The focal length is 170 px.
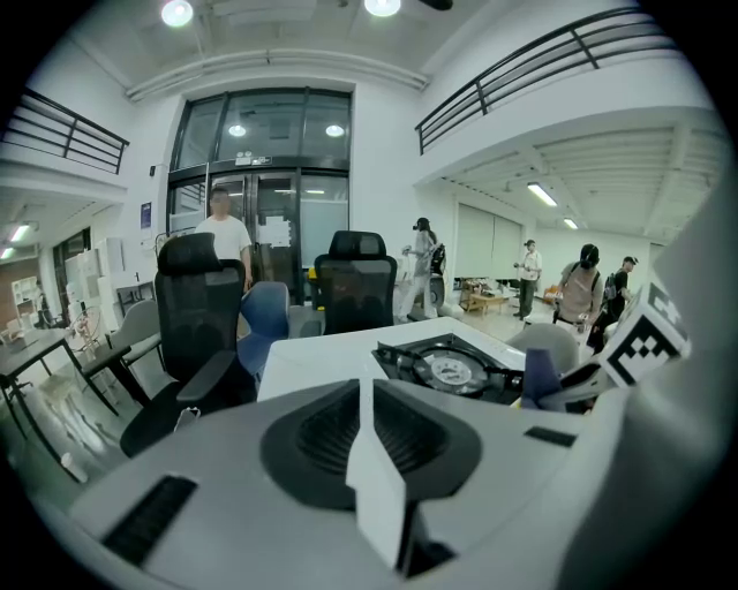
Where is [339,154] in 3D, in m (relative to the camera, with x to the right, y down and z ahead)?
(-0.512, -2.687, 2.767)

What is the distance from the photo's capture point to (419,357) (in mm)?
289

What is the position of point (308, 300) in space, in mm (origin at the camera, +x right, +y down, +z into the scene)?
(-1122, 90, 3266)

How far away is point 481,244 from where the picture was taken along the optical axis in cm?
398.4

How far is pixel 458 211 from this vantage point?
11.504ft

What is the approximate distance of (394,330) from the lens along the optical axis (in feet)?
1.981

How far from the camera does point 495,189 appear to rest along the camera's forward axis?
10.268 feet

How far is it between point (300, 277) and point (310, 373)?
9.748ft

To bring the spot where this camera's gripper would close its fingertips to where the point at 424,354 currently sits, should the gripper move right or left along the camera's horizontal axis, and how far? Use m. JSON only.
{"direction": "right", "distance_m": 0.103}

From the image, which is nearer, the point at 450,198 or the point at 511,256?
the point at 450,198

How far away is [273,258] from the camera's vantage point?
113.76 inches

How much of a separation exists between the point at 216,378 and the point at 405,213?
3.537 meters

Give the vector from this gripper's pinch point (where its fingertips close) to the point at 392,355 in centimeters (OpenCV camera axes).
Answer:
(4.1, 5.8, 20.2)

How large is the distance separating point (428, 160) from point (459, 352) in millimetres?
3499

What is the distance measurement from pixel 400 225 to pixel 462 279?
7.263 ft

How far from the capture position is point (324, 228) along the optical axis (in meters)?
3.075

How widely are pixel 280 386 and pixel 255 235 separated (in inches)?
124.50

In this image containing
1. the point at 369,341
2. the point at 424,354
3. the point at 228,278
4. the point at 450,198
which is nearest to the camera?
the point at 424,354

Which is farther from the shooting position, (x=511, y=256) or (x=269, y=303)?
(x=511, y=256)

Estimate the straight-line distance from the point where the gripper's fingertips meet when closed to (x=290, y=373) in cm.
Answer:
34.3

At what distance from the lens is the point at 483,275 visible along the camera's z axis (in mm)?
4242

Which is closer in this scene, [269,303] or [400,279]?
[269,303]

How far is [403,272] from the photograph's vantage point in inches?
113.04

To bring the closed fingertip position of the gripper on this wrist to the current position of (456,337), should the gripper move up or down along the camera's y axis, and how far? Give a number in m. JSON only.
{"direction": "down", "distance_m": 0.044}

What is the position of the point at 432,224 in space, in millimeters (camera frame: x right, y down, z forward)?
(1401, -1511, 3387)

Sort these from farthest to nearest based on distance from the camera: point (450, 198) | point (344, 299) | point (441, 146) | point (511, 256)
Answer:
point (511, 256) → point (450, 198) → point (441, 146) → point (344, 299)

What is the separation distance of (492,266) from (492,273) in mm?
201
